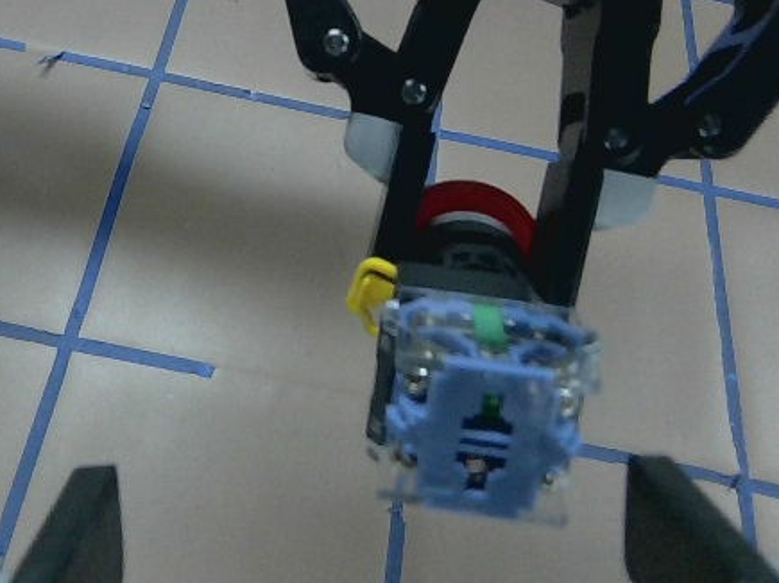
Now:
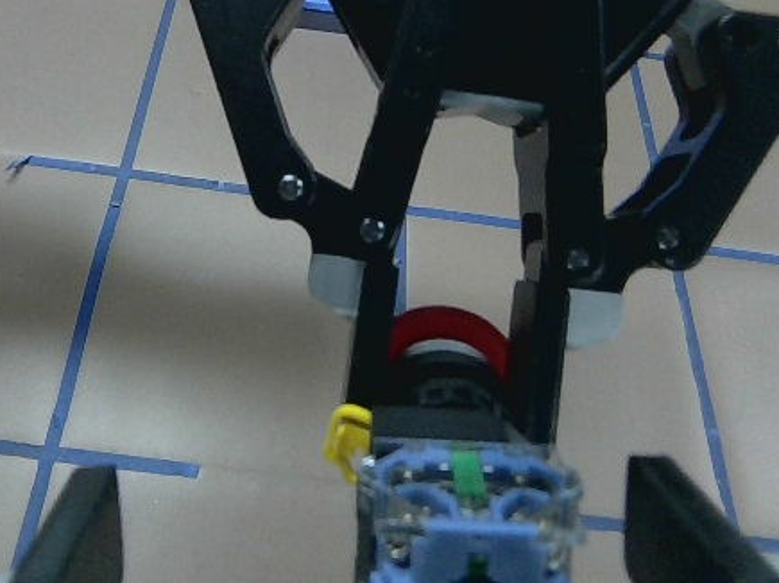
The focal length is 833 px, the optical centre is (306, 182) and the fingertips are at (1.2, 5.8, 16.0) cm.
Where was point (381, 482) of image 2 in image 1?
[403, 322]
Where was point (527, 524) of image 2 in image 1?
[544, 369]
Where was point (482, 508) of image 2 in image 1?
[501, 353]
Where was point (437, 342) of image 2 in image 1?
[466, 214]
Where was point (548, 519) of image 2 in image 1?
[565, 368]
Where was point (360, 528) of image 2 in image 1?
[379, 367]
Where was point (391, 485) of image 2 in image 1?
[413, 326]
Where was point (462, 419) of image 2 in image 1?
[486, 279]
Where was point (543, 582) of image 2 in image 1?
[554, 426]
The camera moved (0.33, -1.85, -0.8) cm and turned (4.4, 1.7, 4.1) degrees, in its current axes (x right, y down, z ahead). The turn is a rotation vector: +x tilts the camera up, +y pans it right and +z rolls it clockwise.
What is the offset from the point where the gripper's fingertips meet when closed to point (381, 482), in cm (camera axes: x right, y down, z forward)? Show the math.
Same point in image 1: (403, 322)
Lens distortion: small
Without the rotation = (403, 322) rotated by (-4.4, -1.7, -4.1) degrees = (392, 382)
Shift in y = 382 − 482 = -100 px
Pixels from centre = 382 − 182 = 200 px
Depth = (focal length × move down − pixels from centre × move ahead) / shift = (833 × (-1.85) − 200 × (-0.8)) / (-100) = (-1541.05 − (-160)) / (-100) = -1381.05 / (-100) = 13.8 cm
Right of the camera = (x − centre x) × depth / focal length = (381 − 306) × 13.8 / 833 = 1.2 cm
Down from the camera = (y − centre y) × depth / focal length = (482 − 182) × 13.8 / 833 = 5.0 cm
Offset = (right, down, depth) − fingertips = (1.2, 5.0, 13.8) − (1.2, 5.8, 16.0) = (0.0, -0.8, -2.2) cm
Is that point where the fingertips would close? maybe
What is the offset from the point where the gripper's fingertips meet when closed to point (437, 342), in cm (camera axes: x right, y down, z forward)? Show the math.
Same point in image 1: (466, 214)
Lens distortion: small
Without the rotation = (466, 214) rotated by (-4.4, -1.7, -4.1) degrees = (445, 267)
Shift in y = 267 − 342 = -75 px
Pixels from centre = 267 − 182 = 85 px
Depth = (focal length × move down − pixels from centre × move ahead) / shift = (833 × (-1.85) − 85 × (-0.8)) / (-75) = (-1541.05 − (-68)) / (-75) = -1473.05 / (-75) = 19.6 cm
Right of the camera = (x − centre x) × depth / focal length = (437 − 306) × 19.6 / 833 = 3.1 cm
Down from the camera = (y − centre y) × depth / focal length = (342 − 182) × 19.6 / 833 = 3.8 cm
Offset = (right, down, depth) − fingertips = (3.1, 3.8, 19.6) − (1.2, 5.8, 16.0) = (1.9, -2.0, 3.6) cm
Is that point where the fingertips would close? no
